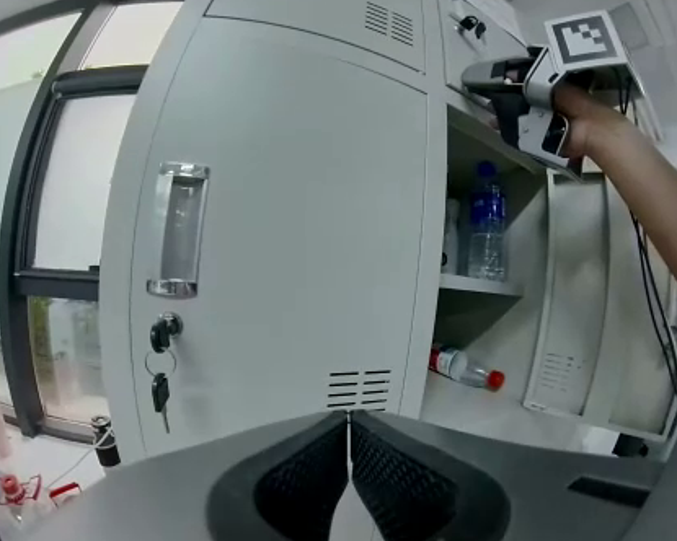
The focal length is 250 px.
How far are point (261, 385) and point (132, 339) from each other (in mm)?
115

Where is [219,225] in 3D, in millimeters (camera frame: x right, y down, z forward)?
(-95, -37, 187)

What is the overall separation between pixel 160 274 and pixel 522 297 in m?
0.531

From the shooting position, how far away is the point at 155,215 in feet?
0.557

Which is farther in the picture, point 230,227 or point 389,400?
point 389,400

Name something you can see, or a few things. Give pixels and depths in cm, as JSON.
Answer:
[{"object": "upright bottle", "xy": [485, 219], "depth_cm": 40.9}]

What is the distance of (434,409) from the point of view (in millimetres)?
331

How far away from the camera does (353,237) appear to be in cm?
22.4

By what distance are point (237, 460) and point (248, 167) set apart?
20.2 cm

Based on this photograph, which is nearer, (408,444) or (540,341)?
(408,444)

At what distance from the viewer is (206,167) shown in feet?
0.601

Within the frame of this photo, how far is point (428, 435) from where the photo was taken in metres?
0.072

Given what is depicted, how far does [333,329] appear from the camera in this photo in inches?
8.56

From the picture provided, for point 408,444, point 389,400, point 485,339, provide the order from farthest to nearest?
point 485,339 > point 389,400 > point 408,444

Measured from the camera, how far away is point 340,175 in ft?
0.720

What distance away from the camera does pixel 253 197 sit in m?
0.196

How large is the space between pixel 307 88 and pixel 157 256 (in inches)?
7.90

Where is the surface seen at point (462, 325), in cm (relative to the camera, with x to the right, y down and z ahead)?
(28.8, 12.4, 52.4)
